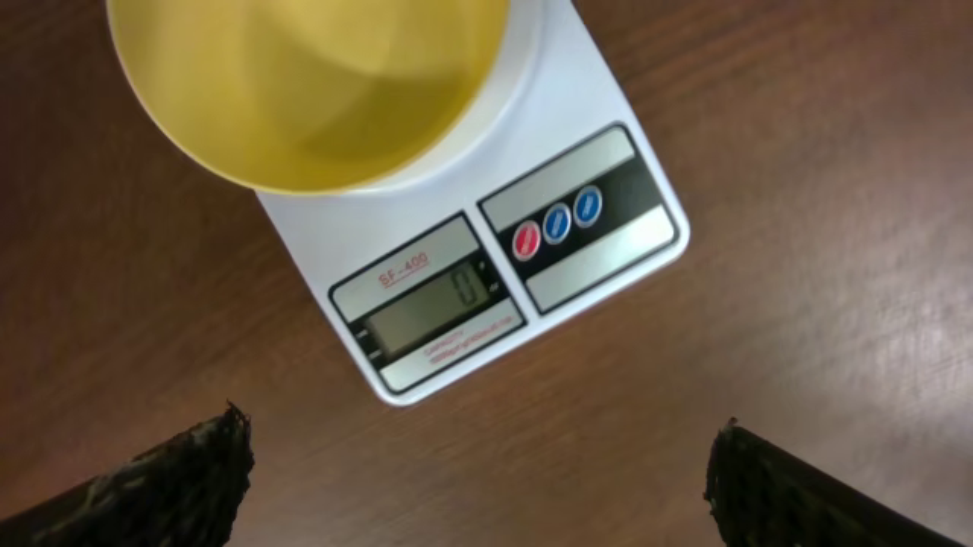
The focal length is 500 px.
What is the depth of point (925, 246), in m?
0.21
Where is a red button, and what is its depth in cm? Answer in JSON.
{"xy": [528, 230], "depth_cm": 20.4}
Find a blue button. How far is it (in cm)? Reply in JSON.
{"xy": [589, 196], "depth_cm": 20.2}
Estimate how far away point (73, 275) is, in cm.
23.8
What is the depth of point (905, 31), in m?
0.21
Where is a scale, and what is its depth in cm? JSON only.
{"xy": [453, 260], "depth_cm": 20.6}
